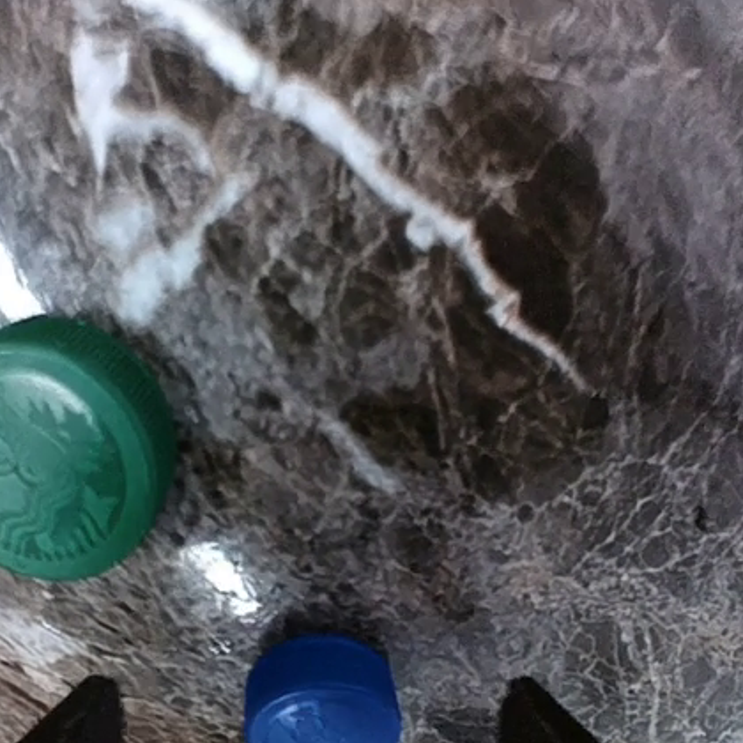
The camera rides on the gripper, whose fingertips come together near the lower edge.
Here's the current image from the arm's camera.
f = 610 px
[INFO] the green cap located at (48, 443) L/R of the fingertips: left
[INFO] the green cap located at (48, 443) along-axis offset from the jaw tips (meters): 0.006
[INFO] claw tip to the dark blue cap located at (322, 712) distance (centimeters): 0.4
